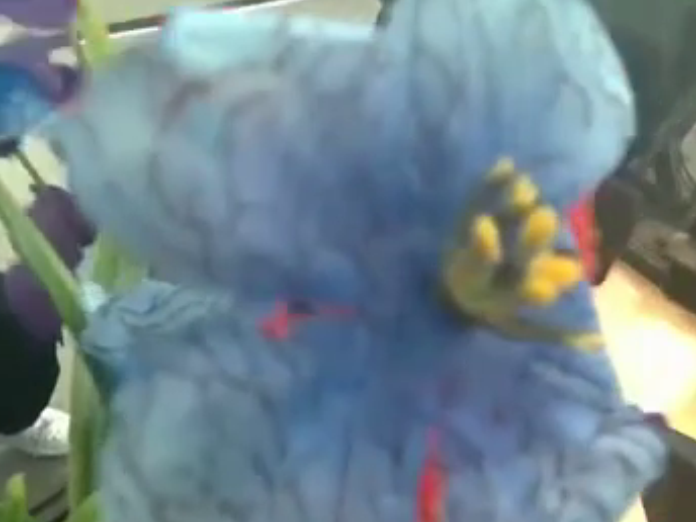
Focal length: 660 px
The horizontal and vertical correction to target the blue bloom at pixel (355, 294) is 1.6 cm left and 3.8 cm up.
